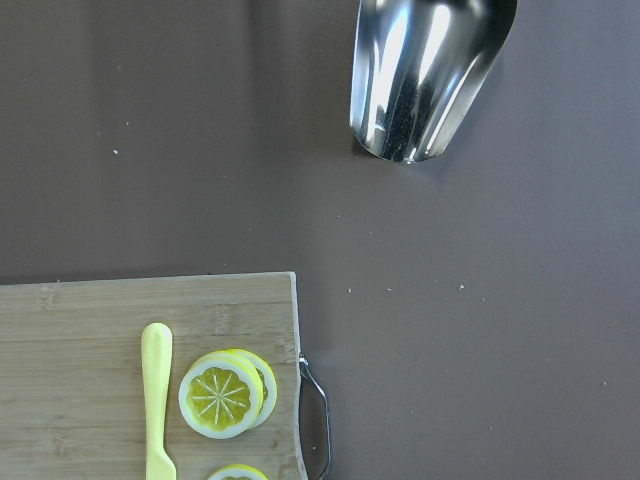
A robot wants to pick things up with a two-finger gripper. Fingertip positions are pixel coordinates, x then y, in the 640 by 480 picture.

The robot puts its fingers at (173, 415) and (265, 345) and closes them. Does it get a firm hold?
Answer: Yes

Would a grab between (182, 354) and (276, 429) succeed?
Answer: Yes

